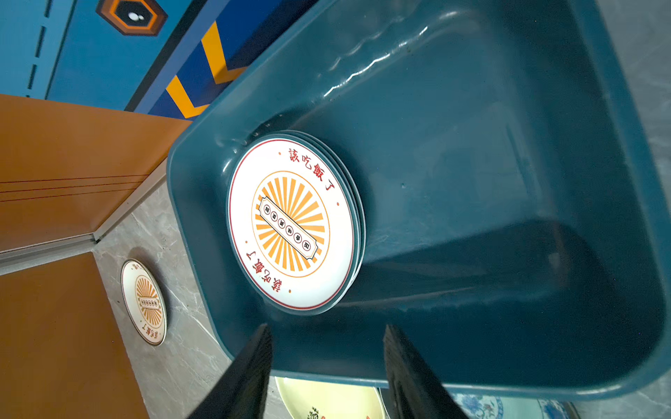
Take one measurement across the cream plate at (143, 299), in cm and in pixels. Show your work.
Real size ≈ 18.0 cm
Edges: (129, 259), (159, 344)
Apparent size = √((159 - 129)² + (344 - 259)²) = 90 px
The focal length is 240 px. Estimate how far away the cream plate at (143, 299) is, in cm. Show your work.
Distance from the camera = focal length × real size / apparent size = 240 × 18.0 / 90 = 48.0 cm
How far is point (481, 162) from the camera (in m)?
0.179
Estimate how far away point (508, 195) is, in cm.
17.4
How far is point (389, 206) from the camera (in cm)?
22.0
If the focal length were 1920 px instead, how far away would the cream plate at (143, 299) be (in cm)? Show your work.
Distance from the camera = focal length × real size / apparent size = 1920 × 18.0 / 90 = 384.0 cm
